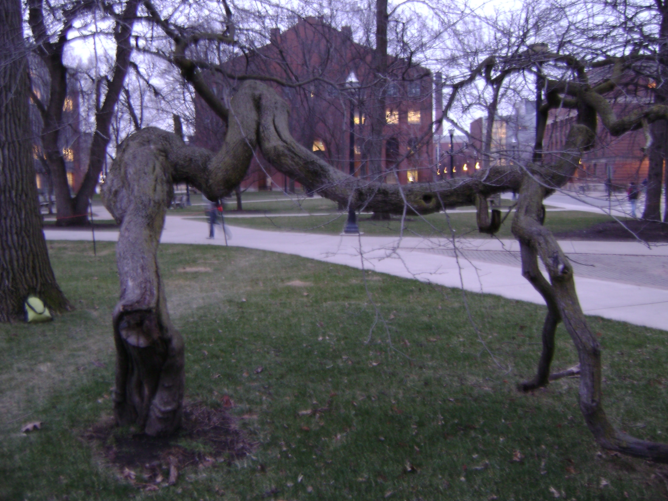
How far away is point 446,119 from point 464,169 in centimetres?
68

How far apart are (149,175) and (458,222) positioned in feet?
49.3

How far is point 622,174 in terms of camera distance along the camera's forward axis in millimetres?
5287

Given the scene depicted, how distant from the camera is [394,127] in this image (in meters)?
7.23

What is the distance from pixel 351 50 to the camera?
8.07 m

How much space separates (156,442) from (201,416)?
0.55 meters

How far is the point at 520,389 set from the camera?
5224mm

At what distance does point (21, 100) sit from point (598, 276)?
31.8ft

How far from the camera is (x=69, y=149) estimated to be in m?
10.8

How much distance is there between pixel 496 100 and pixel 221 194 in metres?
2.95

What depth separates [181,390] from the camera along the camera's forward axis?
4225mm

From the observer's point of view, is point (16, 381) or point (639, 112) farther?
point (16, 381)

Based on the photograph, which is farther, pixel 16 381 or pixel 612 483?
pixel 16 381

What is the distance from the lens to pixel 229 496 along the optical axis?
12.1ft

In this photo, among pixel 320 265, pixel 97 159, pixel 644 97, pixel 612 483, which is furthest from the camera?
pixel 97 159

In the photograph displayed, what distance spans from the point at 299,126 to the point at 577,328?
15.8 feet

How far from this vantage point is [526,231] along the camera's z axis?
361cm

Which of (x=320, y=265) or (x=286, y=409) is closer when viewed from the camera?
(x=286, y=409)

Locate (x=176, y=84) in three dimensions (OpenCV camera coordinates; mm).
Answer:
(-1810, -1913, 6480)

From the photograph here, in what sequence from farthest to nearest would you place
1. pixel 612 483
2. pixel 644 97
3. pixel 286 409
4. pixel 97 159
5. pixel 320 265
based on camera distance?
pixel 97 159 > pixel 320 265 > pixel 644 97 > pixel 286 409 > pixel 612 483

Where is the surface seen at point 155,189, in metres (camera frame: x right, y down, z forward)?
(-1.36, -0.47, 4.28)

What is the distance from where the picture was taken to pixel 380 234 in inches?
646

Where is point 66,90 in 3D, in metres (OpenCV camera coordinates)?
(-6.91, -4.13, 14.56)
